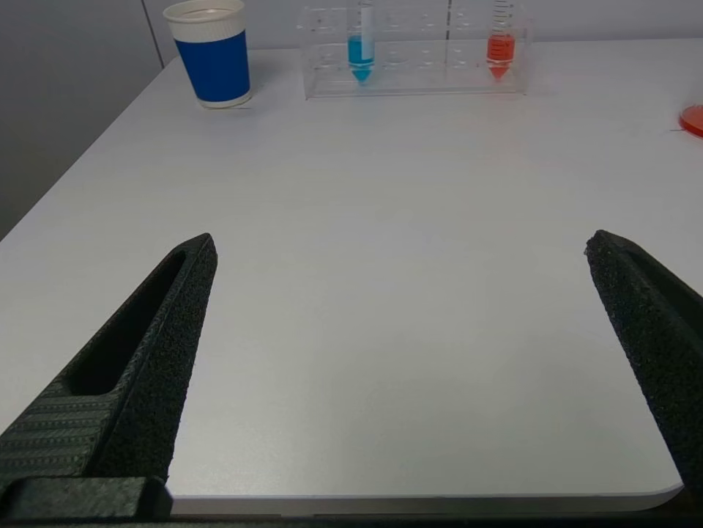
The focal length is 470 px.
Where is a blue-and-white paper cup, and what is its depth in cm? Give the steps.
Pixel: (220, 79)
Edge pixels: (181, 55), (246, 51)
Span in the image = √((246 - 181)² + (55 - 51)²) = 65 px
Physical span ≈ 6.3 cm
Depth = focal length × physical span / span in the image = 470 × 6.3 / 65 = 45.6 cm
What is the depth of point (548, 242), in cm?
32.4
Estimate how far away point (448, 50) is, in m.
0.530
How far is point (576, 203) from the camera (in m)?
0.357
